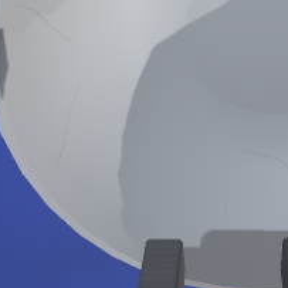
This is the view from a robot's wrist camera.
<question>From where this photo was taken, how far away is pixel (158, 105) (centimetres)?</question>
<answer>about 17.7 centimetres</answer>
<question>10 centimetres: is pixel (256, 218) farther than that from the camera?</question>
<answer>yes</answer>
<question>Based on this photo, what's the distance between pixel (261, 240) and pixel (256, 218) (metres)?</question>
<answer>about 0.008 metres</answer>
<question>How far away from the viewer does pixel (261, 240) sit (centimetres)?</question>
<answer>about 18.1 centimetres</answer>
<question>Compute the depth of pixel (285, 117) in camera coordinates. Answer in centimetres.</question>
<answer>about 18.0 centimetres</answer>
